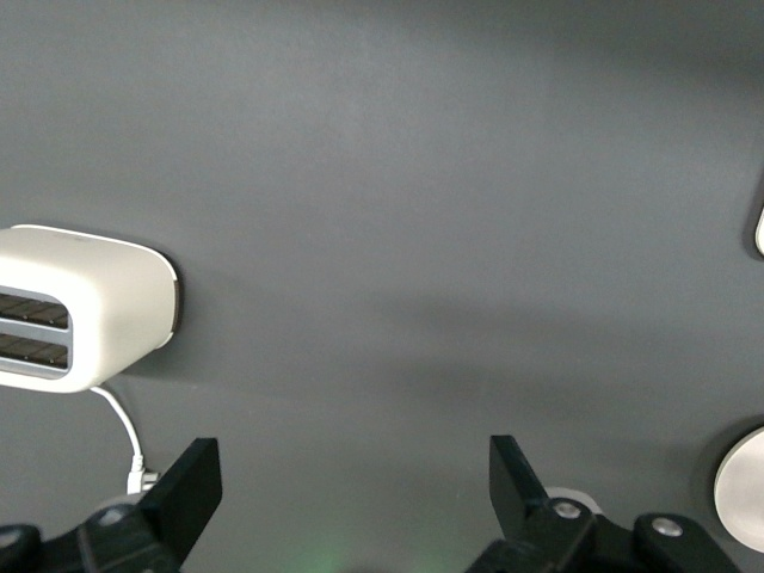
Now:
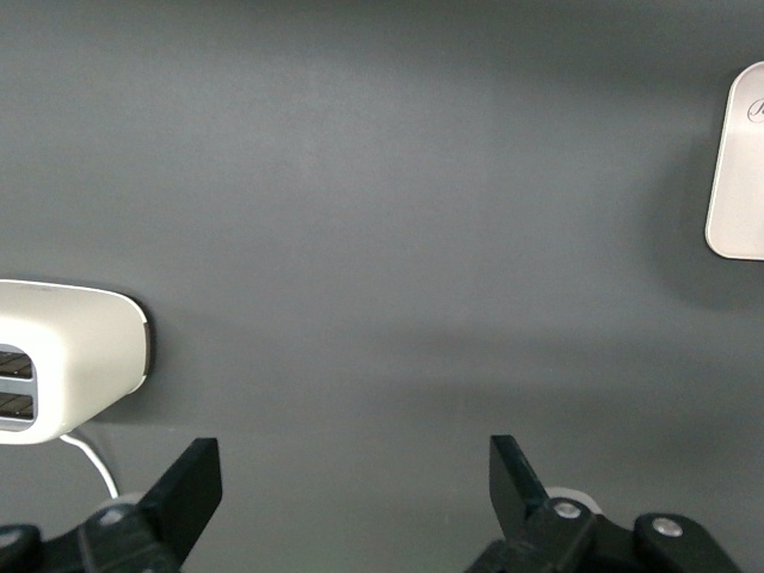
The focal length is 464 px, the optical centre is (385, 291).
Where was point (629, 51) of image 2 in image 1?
[702, 33]
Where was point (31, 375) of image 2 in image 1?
[67, 325]
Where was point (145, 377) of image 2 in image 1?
[172, 334]
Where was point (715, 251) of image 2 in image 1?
[762, 252]
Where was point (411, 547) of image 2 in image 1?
[421, 518]
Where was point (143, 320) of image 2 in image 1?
[174, 277]
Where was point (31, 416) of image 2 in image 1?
[65, 365]
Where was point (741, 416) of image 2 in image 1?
out of view
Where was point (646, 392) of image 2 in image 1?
[671, 388]
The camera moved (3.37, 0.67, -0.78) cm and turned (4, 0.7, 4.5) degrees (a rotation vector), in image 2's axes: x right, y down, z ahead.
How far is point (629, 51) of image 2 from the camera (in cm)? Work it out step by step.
In image 1: (702, 33)
Lens distortion: small
Without the rotation = (702, 33) rotated by (-4, -0.7, -4.5) degrees = (663, 53)
Disparity in x = 663 - 629 = 34 px
Pixels from centre = 663 - 385 = 278 px
Depth = (focal length * move right - pixels from centre * move ahead) / disparity = (464 * 3.37 - 278 * (-0.78)) / 34 = (1563.68 - (-216.84)) / 34 = 1780.52 / 34 = 52.4 cm
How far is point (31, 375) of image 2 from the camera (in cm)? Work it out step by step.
In image 1: (67, 325)
Lens distortion: small
Without the rotation = (67, 325) rotated by (-4, -0.7, -4.5) degrees = (61, 384)
Disparity in x = 61 - 31 = 30 px
Pixels from centre = 61 - 385 = -324 px
Depth = (focal length * move right - pixels from centre * move ahead) / disparity = (464 * 3.37 - (-324) * (-0.78)) / 30 = (1563.68 - 252.72) / 30 = 1310.96 / 30 = 43.7 cm
